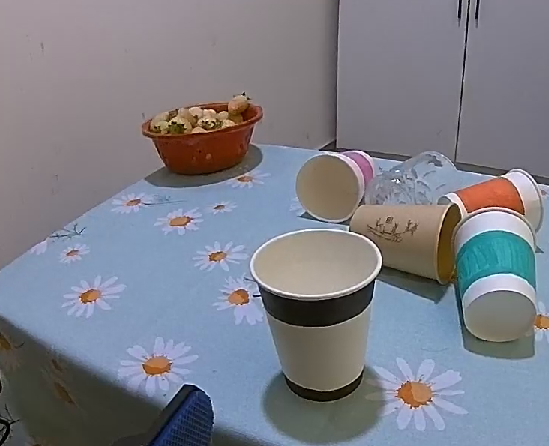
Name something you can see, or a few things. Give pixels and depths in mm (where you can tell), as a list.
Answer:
- clear glass (412, 178)
- blue daisy cloth (160, 246): 489 mm

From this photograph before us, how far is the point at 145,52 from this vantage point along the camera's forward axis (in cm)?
96.3

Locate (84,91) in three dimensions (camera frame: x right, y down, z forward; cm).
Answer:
(-39.0, -26.1, 84.2)

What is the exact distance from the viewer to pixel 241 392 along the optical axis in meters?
0.293

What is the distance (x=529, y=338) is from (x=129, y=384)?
300 millimetres

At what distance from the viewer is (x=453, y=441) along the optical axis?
0.233m

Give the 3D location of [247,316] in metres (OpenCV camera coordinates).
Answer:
(-0.023, 0.074, 0.367)

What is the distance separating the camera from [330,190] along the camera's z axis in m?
0.492

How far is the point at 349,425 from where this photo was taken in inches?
10.13

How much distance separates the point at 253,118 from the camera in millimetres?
647

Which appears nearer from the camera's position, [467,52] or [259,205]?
[259,205]

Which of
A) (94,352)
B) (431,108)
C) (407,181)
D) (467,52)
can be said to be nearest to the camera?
(94,352)

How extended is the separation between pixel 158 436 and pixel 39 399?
1.350 ft

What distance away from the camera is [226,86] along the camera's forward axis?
125.9cm

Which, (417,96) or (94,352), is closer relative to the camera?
(94,352)

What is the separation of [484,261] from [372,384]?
120mm

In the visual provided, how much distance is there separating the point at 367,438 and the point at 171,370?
0.148 m

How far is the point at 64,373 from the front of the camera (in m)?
0.351
